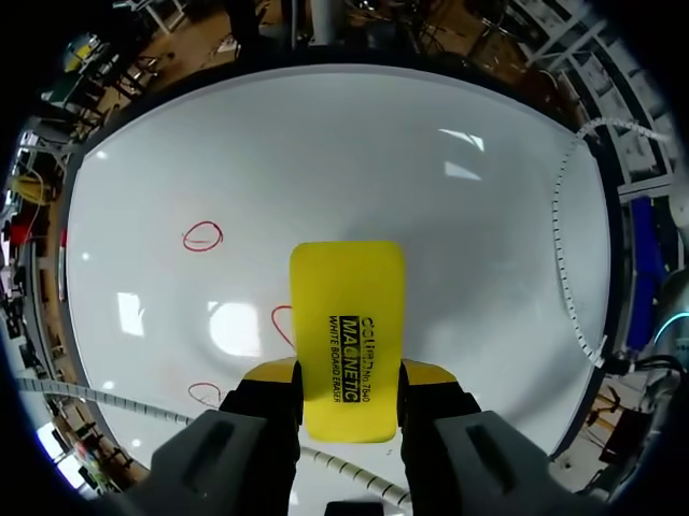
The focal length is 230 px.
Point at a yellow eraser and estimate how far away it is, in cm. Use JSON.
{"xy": [348, 284], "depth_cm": 8.8}
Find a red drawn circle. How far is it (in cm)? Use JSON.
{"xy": [192, 244], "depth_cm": 15.2}
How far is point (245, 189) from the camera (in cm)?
15.3
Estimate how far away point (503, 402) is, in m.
0.163
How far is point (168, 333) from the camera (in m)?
0.152
